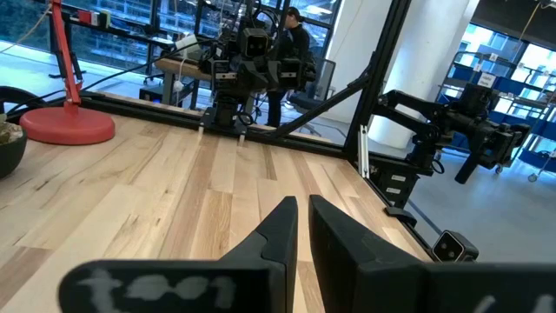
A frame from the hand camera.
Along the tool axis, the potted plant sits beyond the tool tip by 24.6 cm.
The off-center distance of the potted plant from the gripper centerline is 35.4 cm to the left.
